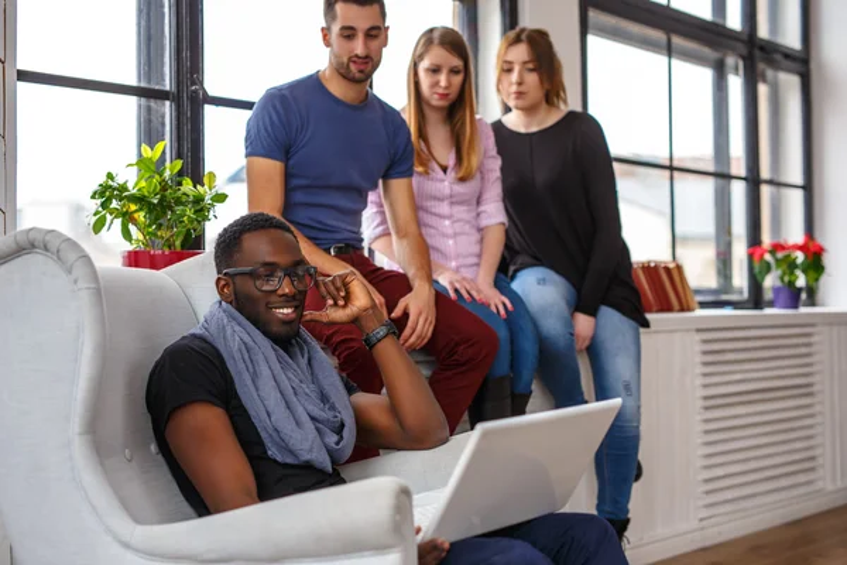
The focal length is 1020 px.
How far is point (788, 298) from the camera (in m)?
4.652
